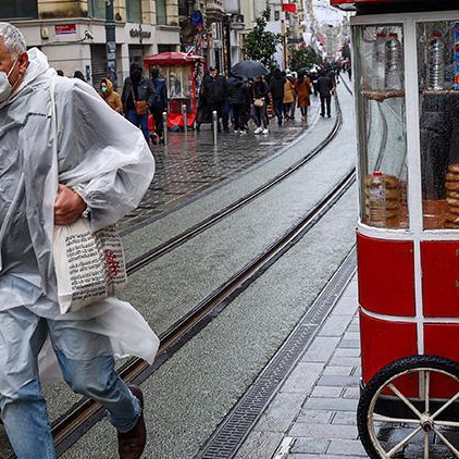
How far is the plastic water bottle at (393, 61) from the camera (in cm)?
493.8
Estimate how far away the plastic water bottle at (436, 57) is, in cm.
487.9
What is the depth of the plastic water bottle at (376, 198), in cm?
514.1
